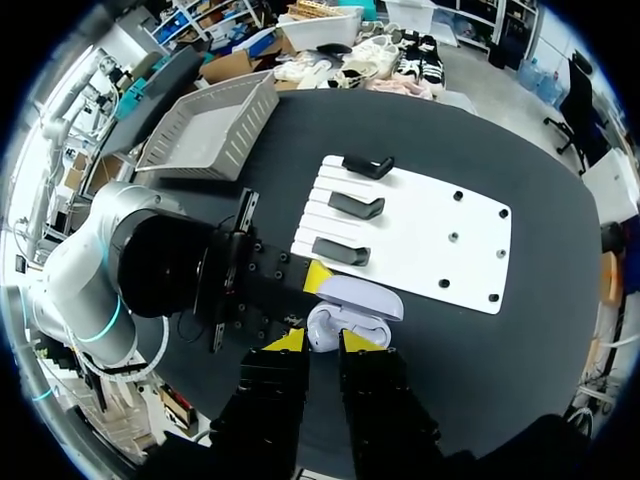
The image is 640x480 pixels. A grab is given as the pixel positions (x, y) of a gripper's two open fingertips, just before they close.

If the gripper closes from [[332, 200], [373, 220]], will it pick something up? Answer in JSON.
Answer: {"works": false, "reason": "finger_hits_object"}

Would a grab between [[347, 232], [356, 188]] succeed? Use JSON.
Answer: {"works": true}

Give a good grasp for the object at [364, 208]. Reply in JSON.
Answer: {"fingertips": [[352, 226], [360, 196]]}

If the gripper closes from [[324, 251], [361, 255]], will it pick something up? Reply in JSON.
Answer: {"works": false, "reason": "too_narrow"}

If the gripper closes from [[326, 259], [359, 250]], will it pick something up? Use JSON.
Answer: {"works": false, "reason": "too_narrow"}

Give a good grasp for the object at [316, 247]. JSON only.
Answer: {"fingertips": [[338, 271], [347, 238]]}

